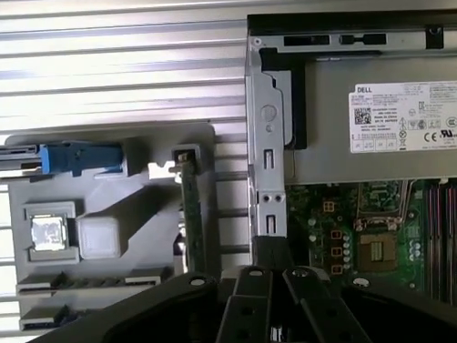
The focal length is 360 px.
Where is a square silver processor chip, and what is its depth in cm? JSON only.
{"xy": [48, 227], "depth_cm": 36.3}
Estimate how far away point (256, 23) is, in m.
0.207
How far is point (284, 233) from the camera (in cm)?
21.0
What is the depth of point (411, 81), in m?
0.223
